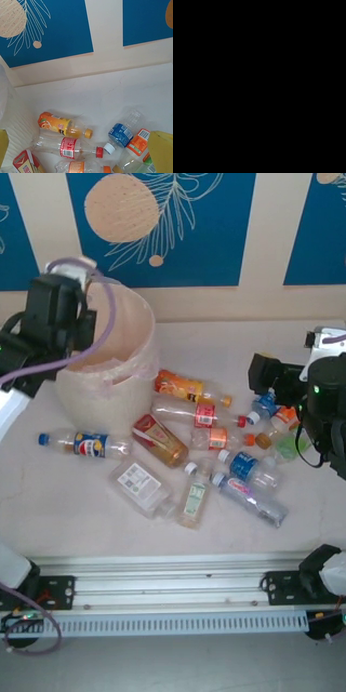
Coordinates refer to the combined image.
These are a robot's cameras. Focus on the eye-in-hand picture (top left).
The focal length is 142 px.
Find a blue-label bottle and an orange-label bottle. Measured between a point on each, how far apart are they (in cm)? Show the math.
Blue-label bottle: at (121, 132), depth ≈ 41.4 cm
Orange-label bottle: at (55, 124), depth ≈ 49.6 cm
Difference in the image plane ≈ 20.5 cm
Depth difference = 49.6 - 41.4 = 8.2 cm
Distance = sqrt(difference in the image plane^2 + depth difference^2) = sqrt(20.5^2 + 8.2^2) = 22.1 cm
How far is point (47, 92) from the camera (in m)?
0.70
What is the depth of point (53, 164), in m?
0.46
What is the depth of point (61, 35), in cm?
56.7
